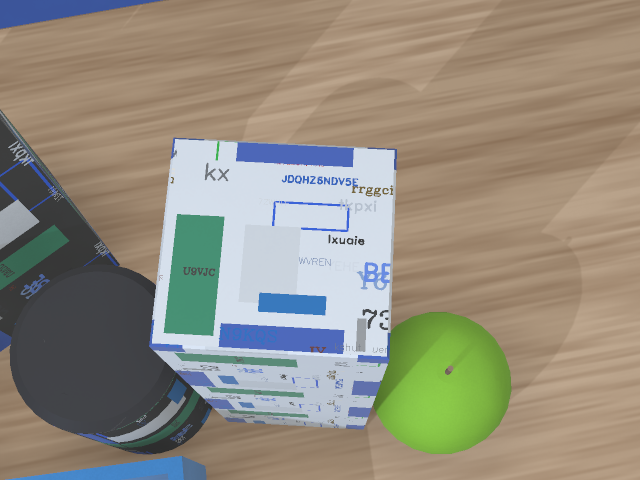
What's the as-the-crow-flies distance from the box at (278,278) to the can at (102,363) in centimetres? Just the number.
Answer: 11.3
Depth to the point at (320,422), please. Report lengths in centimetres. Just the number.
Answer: 43.1
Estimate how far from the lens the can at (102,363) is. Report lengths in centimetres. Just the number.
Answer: 34.2
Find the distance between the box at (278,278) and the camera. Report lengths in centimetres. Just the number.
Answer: 26.1
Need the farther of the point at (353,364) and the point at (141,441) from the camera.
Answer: point at (141,441)
